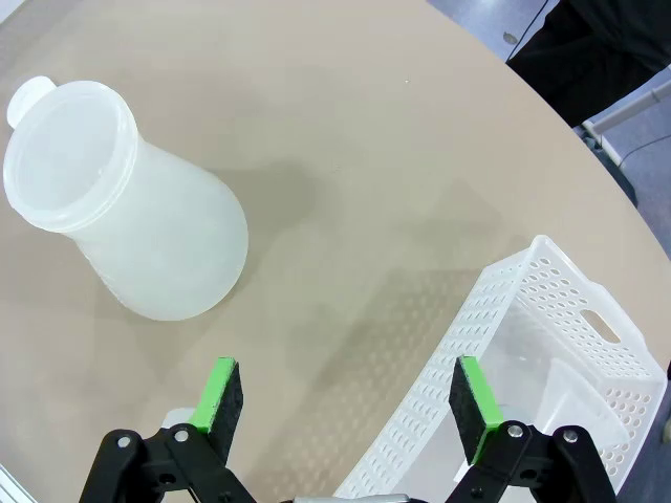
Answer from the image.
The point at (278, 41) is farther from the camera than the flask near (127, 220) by 17.3cm.
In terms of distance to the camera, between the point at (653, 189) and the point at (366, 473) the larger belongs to the point at (653, 189).
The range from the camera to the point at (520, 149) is 31.5cm.
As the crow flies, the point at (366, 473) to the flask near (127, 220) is 21.0cm.
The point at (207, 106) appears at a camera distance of 26.8cm.
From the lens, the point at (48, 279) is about 22.9cm away.
